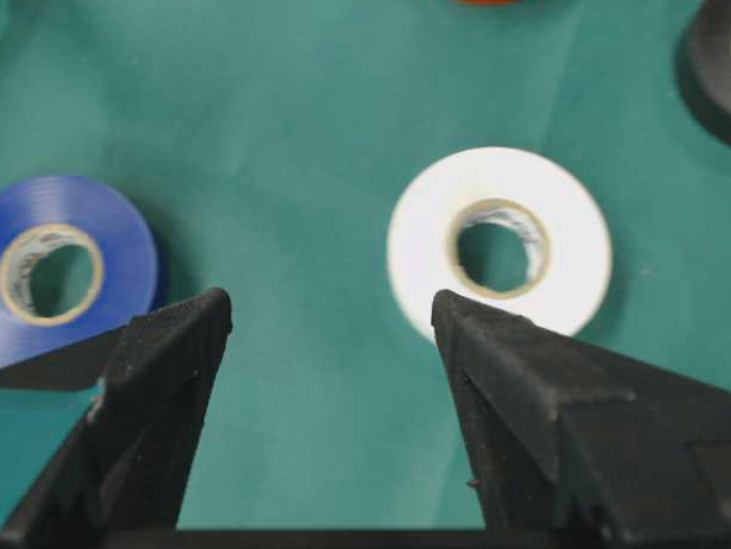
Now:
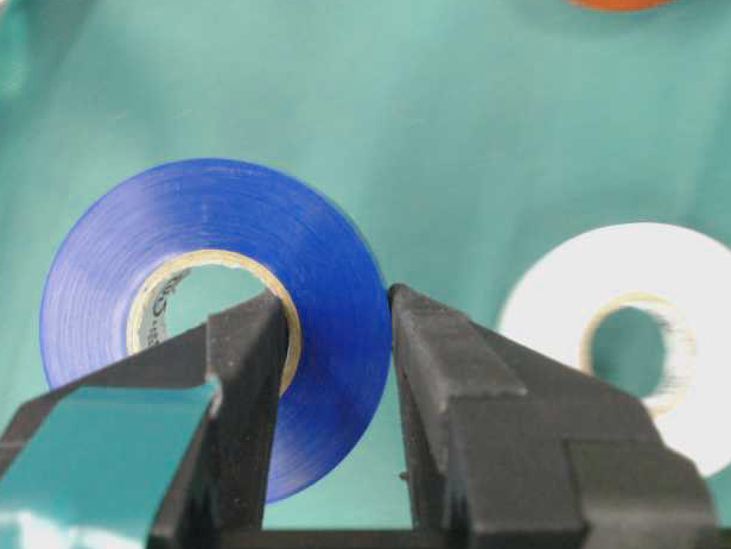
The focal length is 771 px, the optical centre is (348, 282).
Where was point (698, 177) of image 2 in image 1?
[553, 127]
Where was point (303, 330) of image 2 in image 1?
moved
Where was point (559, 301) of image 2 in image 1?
[434, 202]
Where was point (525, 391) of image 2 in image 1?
on the gripper
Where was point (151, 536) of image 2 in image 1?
on the gripper
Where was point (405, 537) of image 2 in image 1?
on the gripper
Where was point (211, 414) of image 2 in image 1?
on the gripper
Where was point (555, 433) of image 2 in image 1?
on the gripper
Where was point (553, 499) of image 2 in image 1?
on the gripper
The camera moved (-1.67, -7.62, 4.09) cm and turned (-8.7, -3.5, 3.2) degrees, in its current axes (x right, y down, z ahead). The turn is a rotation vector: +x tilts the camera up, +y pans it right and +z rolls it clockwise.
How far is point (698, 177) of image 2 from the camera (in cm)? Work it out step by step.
Same point in image 1: (553, 127)
Lens distortion: small
Corrected for the turn = (553, 127) rotated by (8.7, 3.5, -3.2) degrees = (602, -17)
Shift in y = -17 - 177 = -194 px
Pixels from centre = -17 - 282 = -299 px
Depth = (focal length * move down - pixels from centre * move ahead) / shift = (771 * (-7.62) - (-299) * 4.09) / (-194) = (-5875.02 - (-1222.91)) / (-194) = -4652.11 / (-194) = 24.0 cm
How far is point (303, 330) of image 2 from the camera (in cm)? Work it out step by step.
Same point in image 1: it moved, so can't triangulate
Estimated depth ~ 14.8 cm
